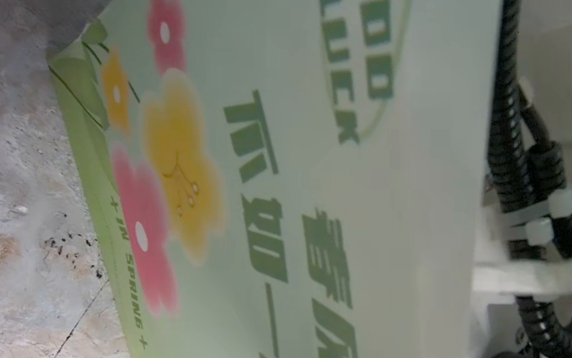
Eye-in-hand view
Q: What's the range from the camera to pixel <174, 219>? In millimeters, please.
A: Approximately 164 mm.
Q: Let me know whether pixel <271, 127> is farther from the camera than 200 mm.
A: No.
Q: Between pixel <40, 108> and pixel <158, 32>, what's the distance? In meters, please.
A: Approximately 0.151 m.
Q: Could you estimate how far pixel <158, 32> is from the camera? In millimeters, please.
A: Approximately 147 mm.
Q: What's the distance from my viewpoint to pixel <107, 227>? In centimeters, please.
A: Approximately 25.0 cm.
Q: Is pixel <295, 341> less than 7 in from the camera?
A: Yes.
